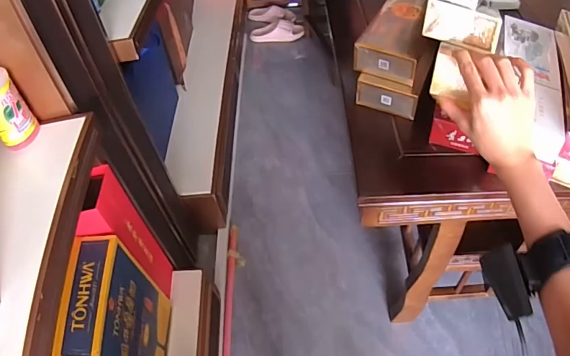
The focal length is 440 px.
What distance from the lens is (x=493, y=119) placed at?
366mm

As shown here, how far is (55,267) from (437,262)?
70.1cm

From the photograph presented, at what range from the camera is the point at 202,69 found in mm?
1538

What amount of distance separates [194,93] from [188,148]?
10.35 inches

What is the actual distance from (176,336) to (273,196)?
0.592m

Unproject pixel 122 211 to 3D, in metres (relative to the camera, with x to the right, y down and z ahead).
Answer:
(-0.310, 0.058, 0.806)

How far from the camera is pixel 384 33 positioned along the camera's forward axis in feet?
2.012

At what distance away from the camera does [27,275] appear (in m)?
0.480

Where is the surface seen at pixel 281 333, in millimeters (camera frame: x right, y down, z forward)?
(-8, 417, 1136)

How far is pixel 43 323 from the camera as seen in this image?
458 mm

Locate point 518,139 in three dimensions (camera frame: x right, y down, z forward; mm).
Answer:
(218, -43, 373)

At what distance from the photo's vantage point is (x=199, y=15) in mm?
1766

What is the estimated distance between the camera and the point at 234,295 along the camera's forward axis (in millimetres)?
1210

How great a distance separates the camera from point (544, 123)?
0.492 m

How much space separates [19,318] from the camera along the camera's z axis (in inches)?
17.46

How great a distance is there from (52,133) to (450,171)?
23.81 inches

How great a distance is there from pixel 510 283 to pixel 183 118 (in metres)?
1.198
